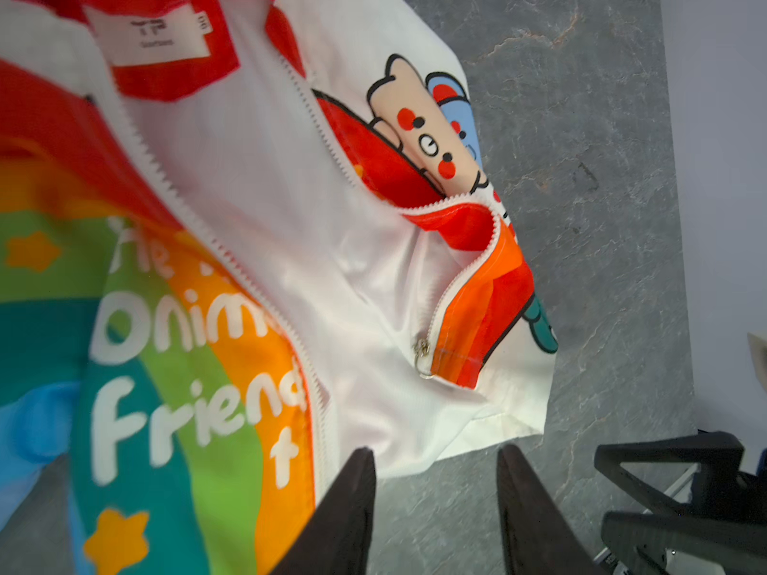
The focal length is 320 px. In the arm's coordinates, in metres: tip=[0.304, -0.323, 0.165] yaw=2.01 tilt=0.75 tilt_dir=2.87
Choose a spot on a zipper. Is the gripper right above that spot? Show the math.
Zipper: at (116, 116)
Where the gripper would land: (322, 386)
Gap right in the picture ≈ -0.089 m
Gap up in the picture ≈ 0.111 m
Picture right, in the arm's axes = (cos(yaw), sin(yaw)) = (cos(2.01), sin(2.01)) = (-0.425, 0.905)
Picture up, in the arm's axes = (-sin(yaw), cos(yaw)) = (-0.905, -0.425)
Move = gap right * picture right + gap up * picture up = -0.089 * (-0.425, 0.905) + 0.111 * (-0.905, -0.425) = (-0.063, -0.128) m
Goal = tip + move = (0.304, -0.323) + (-0.063, -0.128) = (0.241, -0.451) m
Length of the move = sqrt((-0.063)^2 + (-0.128)^2) = 0.143 m
Lined up (within 0.02 m)? 0.143 >= 0.02, so no
